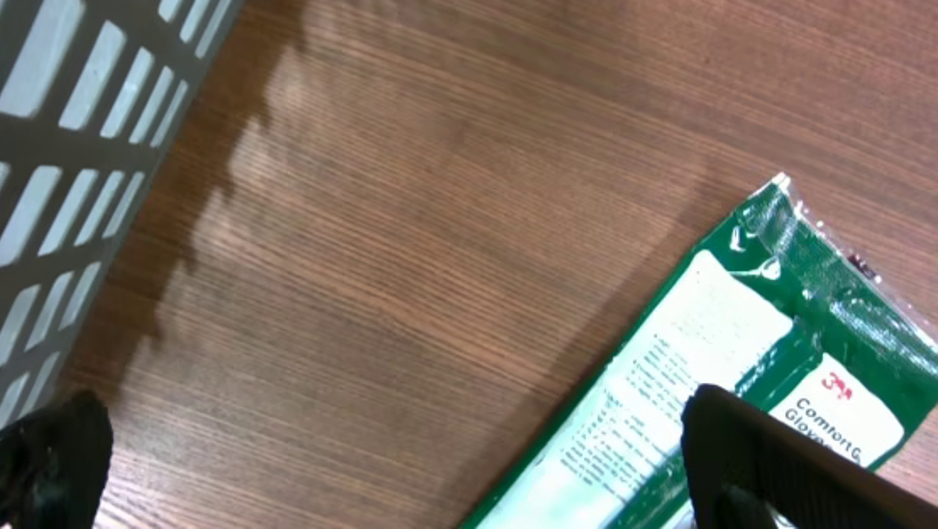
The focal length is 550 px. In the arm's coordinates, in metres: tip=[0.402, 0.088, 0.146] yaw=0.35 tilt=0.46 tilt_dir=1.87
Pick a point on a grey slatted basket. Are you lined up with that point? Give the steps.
Grey slatted basket: at (41, 26)
Where the gripper would land: (385, 301)
Error right in the image ≈ -0.066 m
Error up in the image ≈ 0.071 m
Image right, in the arm's axes = (cos(yaw), sin(yaw)) = (cos(0.35), sin(0.35)) = (0.939, 0.343)
Image up, in the arm's axes = (-sin(yaw), cos(yaw)) = (-0.343, 0.939)
Move = error right · image right + error up · image up = -0.066 · (0.939, 0.343) + 0.071 · (-0.343, 0.939) = (-0.086, 0.044) m
Target = tip + move = (0.402, 0.088) + (-0.086, 0.044) = (0.316, 0.132) m
Distance to move = √((-0.086)² + 0.044²) = 0.097 m
Lined up (within 0.02 m)? 0.097 ≥ 0.02, so no
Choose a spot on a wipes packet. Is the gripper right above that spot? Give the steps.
Wipes packet: at (774, 322)
Where the gripper would land: (385, 301)
Error right in the image ≈ 0.176 m
Error up in the image ≈ -0.007 m
Image right, in the arm's axes = (cos(yaw), sin(yaw)) = (cos(0.35), sin(0.35)) = (0.939, 0.343)
Image up, in the arm's axes = (-sin(yaw), cos(yaw)) = (-0.343, 0.939)
Move = error right · image right + error up · image up = 0.176 · (0.939, 0.343) + (-0.007) · (-0.343, 0.939) = (0.168, 0.054) m
Target = tip + move = (0.402, 0.088) + (0.168, 0.054) = (0.570, 0.142) m
Distance to move = √(0.168² + 0.054²) = 0.176 m
Lined up (within 0.02 m)? 0.176 ≥ 0.02, so no
